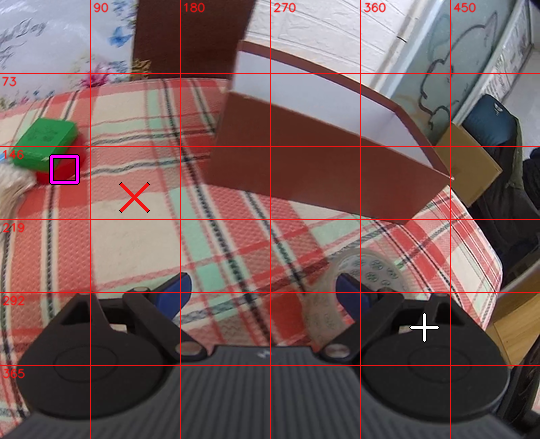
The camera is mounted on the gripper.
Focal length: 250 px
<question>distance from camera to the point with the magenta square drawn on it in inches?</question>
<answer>around 7.4 inches</answer>
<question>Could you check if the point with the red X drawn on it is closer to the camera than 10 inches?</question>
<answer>yes</answer>
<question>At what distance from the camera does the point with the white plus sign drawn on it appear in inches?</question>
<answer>around 2.5 inches</answer>
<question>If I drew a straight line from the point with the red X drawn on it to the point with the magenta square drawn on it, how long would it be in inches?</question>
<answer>around 3.3 inches</answer>
